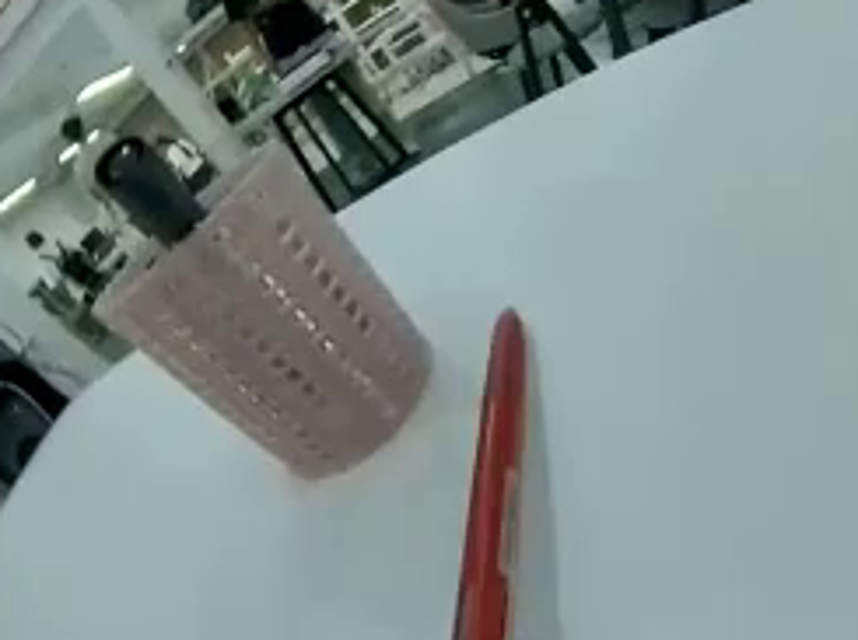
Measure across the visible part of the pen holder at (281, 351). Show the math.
True size ≈ 7.6 cm
Edge pixels: (209, 403), (362, 255)
Size in pixels = √((362 − 209)² + (403 − 255)²) = 213 px
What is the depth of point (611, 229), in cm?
21.5
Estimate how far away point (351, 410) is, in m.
0.184
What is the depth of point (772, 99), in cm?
21.8
